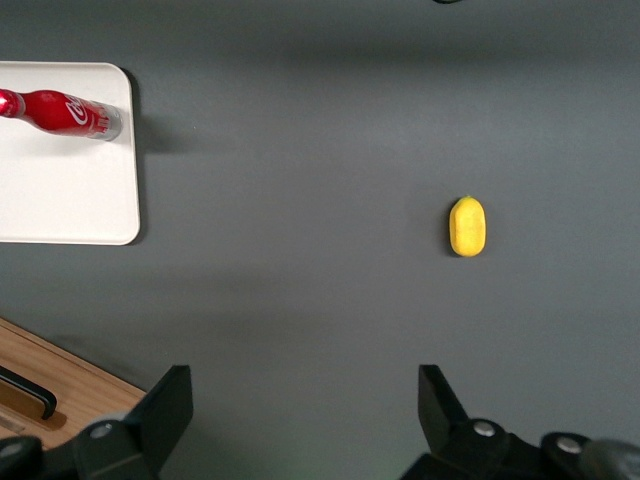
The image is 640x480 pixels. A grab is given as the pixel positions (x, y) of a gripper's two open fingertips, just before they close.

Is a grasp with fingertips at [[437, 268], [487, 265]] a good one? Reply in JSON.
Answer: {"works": false, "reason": "misses"}

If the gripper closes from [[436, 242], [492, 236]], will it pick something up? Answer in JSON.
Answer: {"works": true}

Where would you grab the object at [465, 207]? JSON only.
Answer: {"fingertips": [[435, 230], [492, 231]]}

